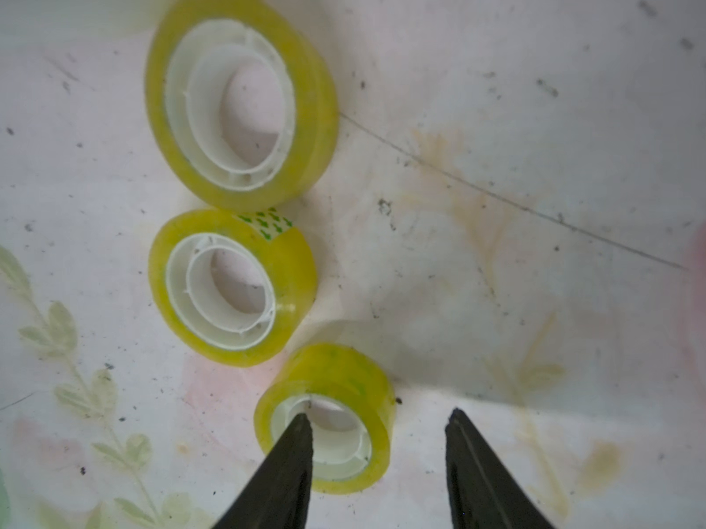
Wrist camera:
### How far is the lowest tape roll at (338, 367) from me, looking through this camera?
Approximately 101 millimetres

### How far is the spot at pixel (60, 249) from me, looking through this camera?
Approximately 128 millimetres

### How far is the counter at (552, 159) from me, looking through this camera?
Approximately 76 millimetres

